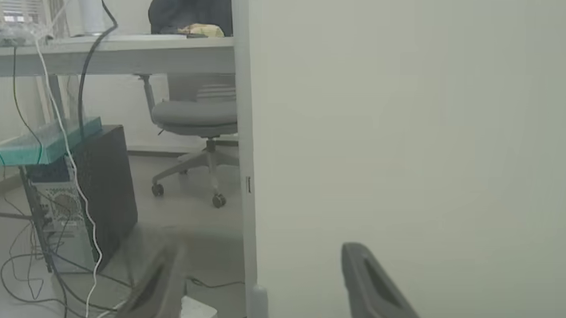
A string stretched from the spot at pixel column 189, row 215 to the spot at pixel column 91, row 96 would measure 65.7 in.
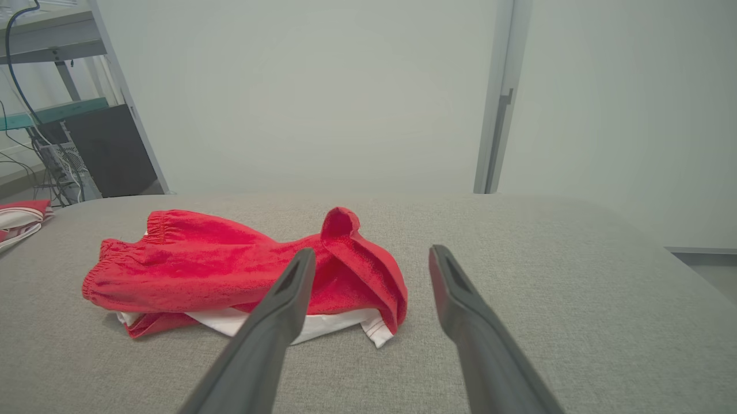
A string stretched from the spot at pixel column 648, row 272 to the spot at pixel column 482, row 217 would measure 7.5 in.
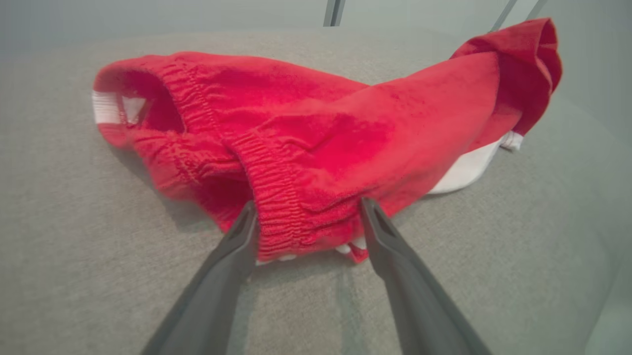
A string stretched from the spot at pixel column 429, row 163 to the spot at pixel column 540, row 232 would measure 6.0 in.
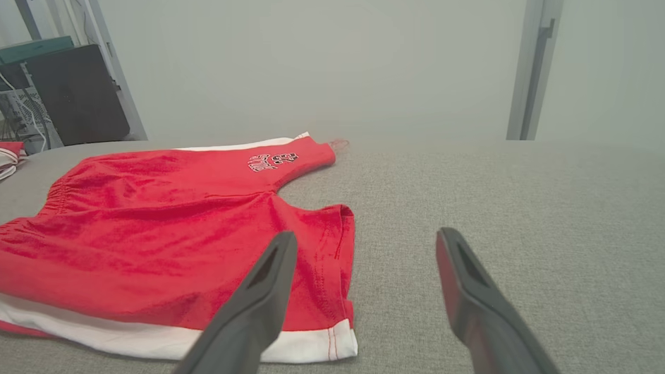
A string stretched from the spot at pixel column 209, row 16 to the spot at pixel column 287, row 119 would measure 11.1 in.
